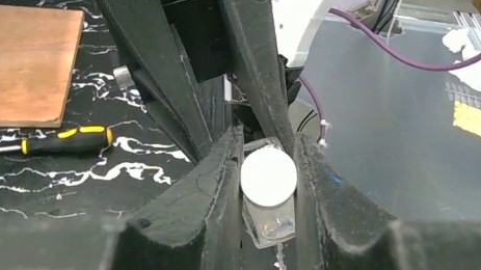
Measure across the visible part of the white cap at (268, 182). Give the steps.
Real size ≈ 1.6 cm
Opposite edges: (268, 146), (268, 207)
Size in pixels = 207 − 146 = 61 px
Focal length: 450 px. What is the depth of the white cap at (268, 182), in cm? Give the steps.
Depth = focal length × real size ÷ size in pixels = 450 × 1.6 ÷ 61 = 11.8 cm
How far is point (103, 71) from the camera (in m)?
0.668
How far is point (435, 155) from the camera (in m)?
0.705
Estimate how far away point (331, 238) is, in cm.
6.1
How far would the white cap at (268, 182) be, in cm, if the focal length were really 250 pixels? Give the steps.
Depth = focal length × real size ÷ size in pixels = 250 × 1.6 ÷ 61 = 6.6 cm
